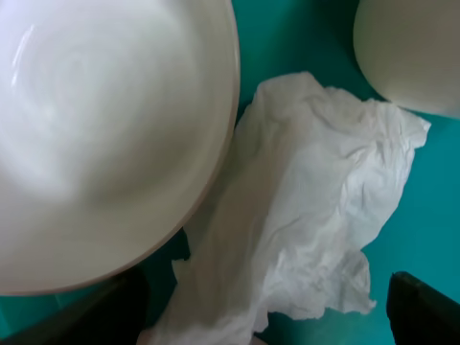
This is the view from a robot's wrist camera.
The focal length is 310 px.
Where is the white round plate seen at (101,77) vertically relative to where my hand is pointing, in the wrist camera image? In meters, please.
up by 0.053 meters
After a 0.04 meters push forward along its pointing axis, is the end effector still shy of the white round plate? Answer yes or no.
yes
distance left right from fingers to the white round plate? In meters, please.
left by 0.064 meters
